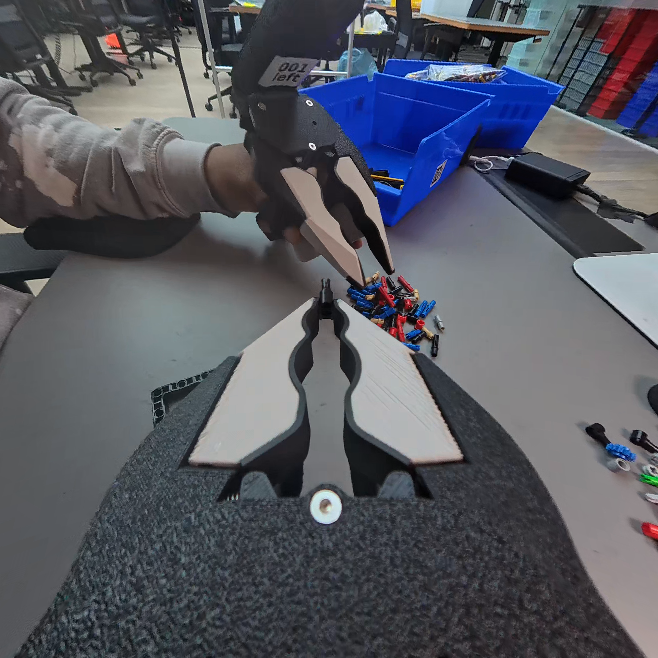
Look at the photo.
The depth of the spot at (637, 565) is 15.2 centimeters.
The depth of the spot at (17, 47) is 213.6 centimeters.
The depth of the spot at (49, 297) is 25.2 centimeters.
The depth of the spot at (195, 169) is 25.6 centimeters.
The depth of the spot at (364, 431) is 7.0 centimeters.
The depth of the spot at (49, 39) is 338.0 centimeters.
